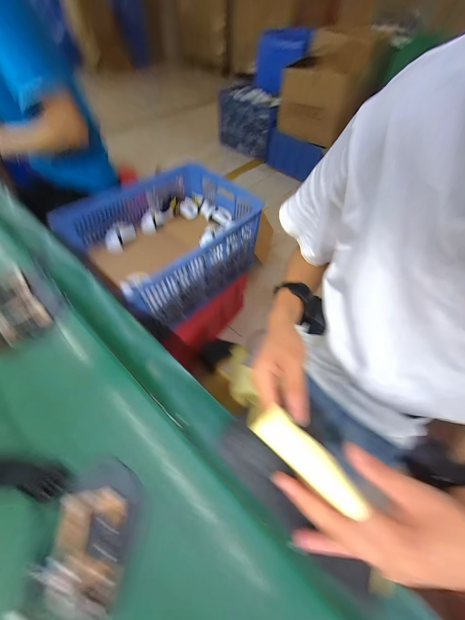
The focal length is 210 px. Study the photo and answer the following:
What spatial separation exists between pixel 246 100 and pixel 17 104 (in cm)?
185.1

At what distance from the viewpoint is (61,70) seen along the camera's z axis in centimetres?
60.5

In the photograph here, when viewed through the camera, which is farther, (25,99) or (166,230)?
(166,230)

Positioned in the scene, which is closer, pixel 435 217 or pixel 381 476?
pixel 381 476

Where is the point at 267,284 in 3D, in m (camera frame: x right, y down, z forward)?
(0.189, -0.136, 1.106)

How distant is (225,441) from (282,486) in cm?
7.0

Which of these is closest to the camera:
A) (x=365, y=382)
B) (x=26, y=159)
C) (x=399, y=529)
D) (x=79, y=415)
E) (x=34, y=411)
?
(x=399, y=529)

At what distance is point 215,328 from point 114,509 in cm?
83.8

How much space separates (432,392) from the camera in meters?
0.266

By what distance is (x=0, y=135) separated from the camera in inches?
22.43

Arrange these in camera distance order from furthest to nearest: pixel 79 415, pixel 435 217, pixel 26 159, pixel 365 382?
1. pixel 435 217
2. pixel 26 159
3. pixel 79 415
4. pixel 365 382

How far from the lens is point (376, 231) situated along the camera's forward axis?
4.307 feet

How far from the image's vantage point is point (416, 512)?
0.560 ft

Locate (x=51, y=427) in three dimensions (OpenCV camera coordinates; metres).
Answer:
(-0.304, 0.197, 0.348)

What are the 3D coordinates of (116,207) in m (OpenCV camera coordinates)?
(-0.406, -0.357, 0.723)

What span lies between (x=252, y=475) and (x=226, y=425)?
5.4 cm

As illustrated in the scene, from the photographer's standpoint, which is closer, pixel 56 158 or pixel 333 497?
pixel 333 497

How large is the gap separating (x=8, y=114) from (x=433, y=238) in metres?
2.018

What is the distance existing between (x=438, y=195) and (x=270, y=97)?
1.484 metres

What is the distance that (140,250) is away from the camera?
0.815 m

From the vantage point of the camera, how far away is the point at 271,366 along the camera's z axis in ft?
0.776

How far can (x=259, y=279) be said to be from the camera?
110.3 cm

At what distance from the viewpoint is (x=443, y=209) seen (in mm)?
1232
